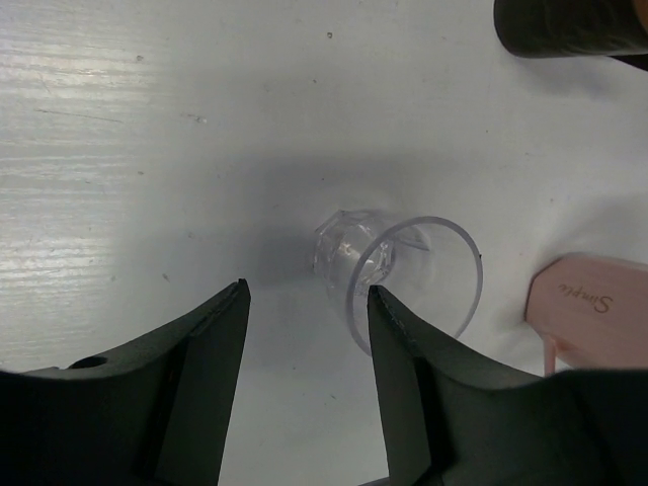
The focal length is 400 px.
farther of the spot at 230,302 and the spot at 78,342	the spot at 78,342
the spot at 555,320 camera depth	0.252 m
camera range to the spot at 197,38	0.174 m
far object the spot at 237,363 vs the spot at 125,381	the spot at 237,363
the spot at 288,94 z-depth	0.193 m
Euclidean distance the spot at 125,381 to the spot at 230,302	0.062 m
